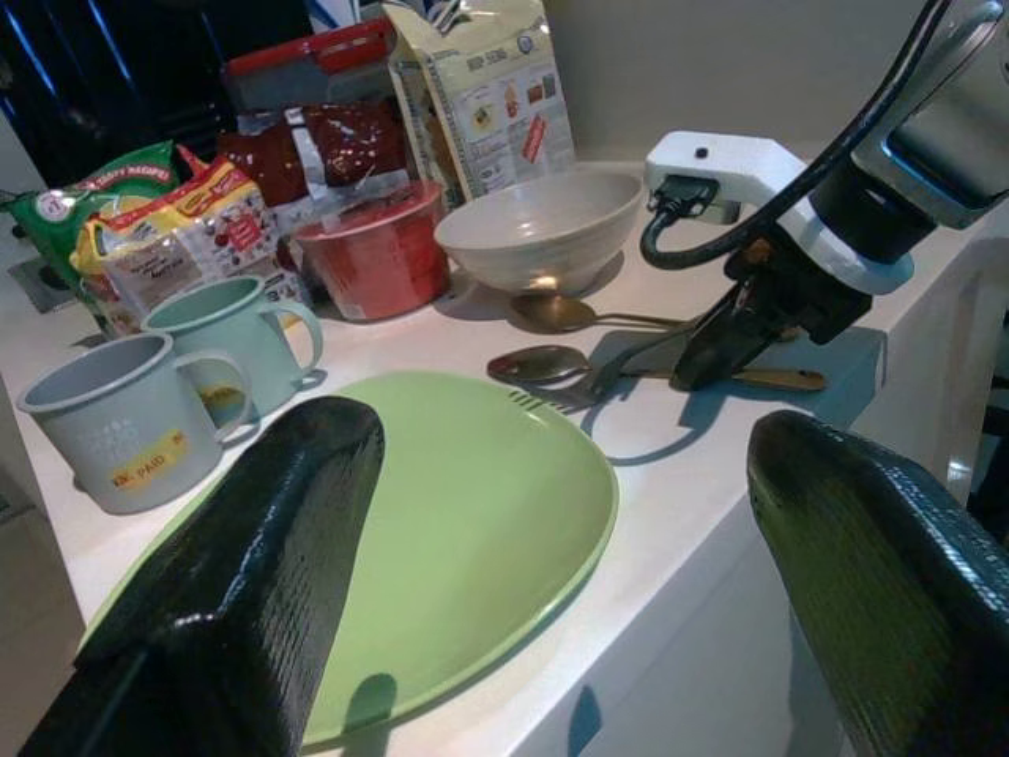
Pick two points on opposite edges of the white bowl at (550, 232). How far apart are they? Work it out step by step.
Real span ≈ 14.5 cm
Edge pixels: (435, 232), (629, 232)
Apparent span = 629 - 435 = 194 px
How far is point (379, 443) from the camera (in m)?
0.100
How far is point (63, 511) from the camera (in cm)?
37.5
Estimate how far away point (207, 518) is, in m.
0.066
